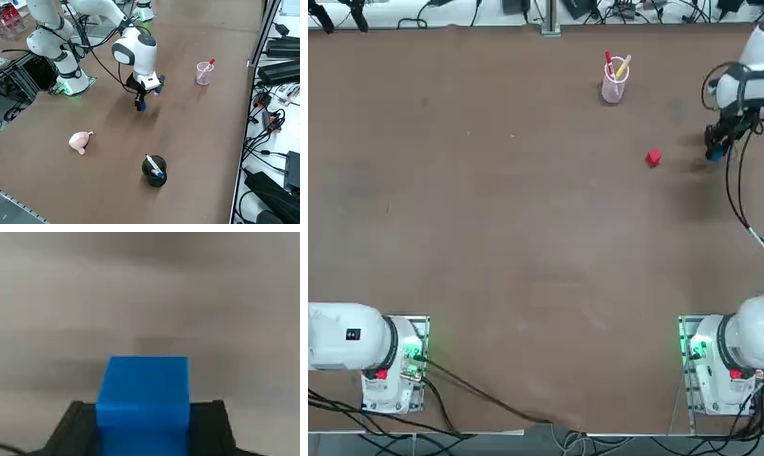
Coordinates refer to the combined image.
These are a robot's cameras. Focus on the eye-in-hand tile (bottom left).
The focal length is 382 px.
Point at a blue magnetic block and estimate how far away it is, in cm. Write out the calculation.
Position in the image: (143, 410)
Endpoints: (96, 415), (189, 415)
Size in the image = 189 - 96 = 93 px
Physical size: about 3.0 cm
Depth = focal length * physical size / size in the image = 382 * 3.0 / 93 = 12.3 cm
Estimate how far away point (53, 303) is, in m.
0.196
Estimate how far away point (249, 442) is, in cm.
22.8
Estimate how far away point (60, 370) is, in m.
0.210
